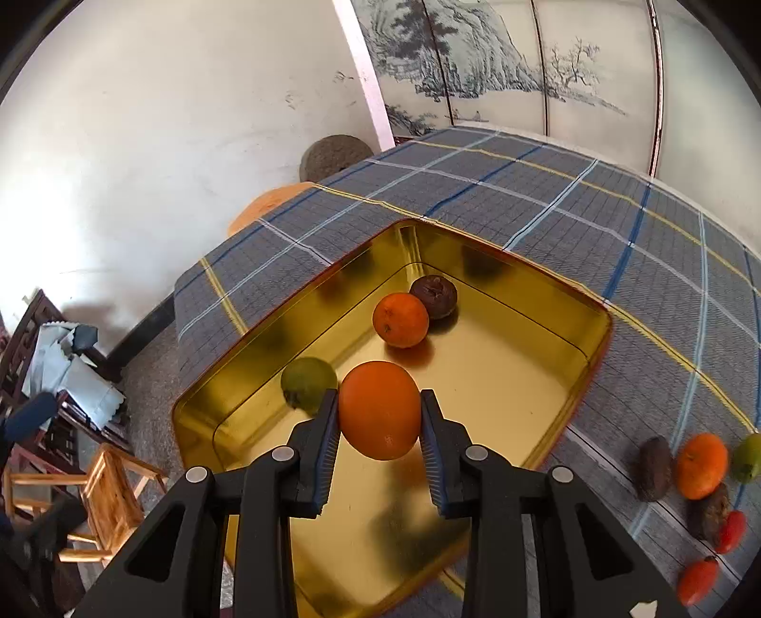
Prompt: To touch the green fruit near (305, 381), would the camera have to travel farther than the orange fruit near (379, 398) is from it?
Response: yes

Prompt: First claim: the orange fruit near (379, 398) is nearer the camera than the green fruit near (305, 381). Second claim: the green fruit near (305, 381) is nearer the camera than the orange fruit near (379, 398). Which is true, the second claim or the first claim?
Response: the first claim

